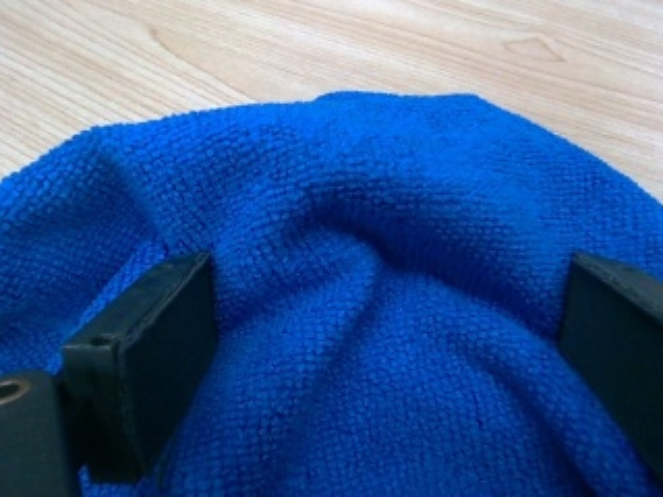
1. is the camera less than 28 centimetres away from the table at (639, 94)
yes
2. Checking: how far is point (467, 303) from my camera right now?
It's about 9.3 centimetres away.
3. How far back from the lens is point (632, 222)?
Roughly 9.0 centimetres.
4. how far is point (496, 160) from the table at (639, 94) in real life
Looks like 8.8 centimetres.
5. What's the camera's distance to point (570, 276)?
Roughly 8.6 centimetres from the viewpoint.
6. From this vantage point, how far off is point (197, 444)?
It's roughly 8.1 centimetres from the lens.
